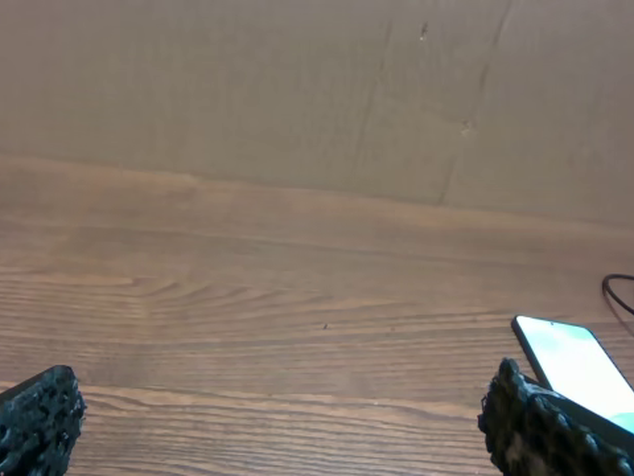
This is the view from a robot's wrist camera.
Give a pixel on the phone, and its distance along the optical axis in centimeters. (587, 373), 37.5 cm
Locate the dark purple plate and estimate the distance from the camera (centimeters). no dark purple plate in this image
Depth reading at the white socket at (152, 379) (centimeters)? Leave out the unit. not in frame
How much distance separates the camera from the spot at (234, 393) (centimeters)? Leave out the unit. 29.5
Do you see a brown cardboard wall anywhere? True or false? true
